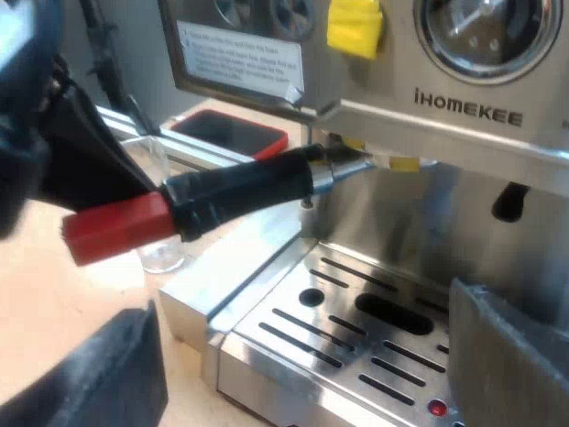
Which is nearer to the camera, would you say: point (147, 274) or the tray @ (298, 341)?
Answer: The tray @ (298, 341)
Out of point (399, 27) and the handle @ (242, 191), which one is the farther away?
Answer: The handle @ (242, 191)
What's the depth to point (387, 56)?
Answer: 0.204 m
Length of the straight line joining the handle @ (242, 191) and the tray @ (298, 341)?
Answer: 0.130 m
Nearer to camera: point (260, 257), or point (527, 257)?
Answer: Point (527, 257)
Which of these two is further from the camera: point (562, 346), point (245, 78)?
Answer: Point (245, 78)
